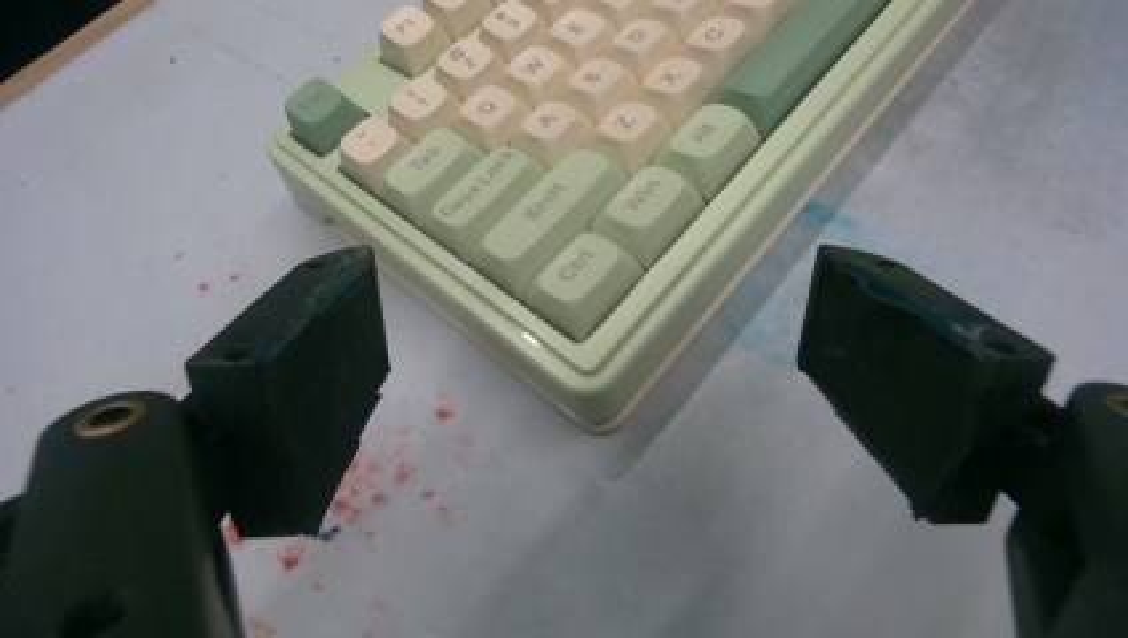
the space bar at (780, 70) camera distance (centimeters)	14.3
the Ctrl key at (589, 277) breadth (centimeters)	2.2
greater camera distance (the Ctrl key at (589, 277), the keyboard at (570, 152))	keyboard
